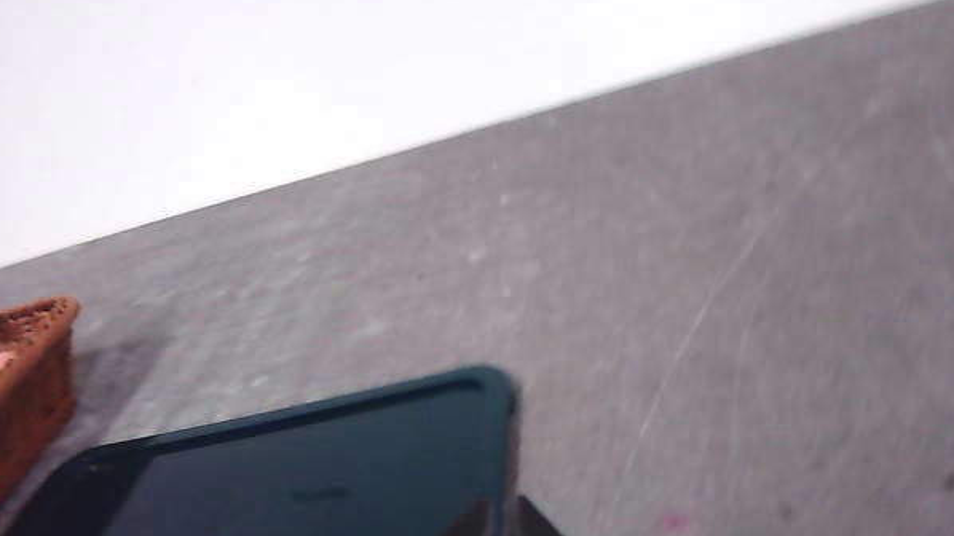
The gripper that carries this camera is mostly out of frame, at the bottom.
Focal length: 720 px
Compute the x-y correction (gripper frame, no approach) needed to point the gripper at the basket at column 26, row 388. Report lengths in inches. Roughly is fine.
Left 11 in, then down 4 in
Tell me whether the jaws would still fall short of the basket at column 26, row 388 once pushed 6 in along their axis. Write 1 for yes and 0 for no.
1
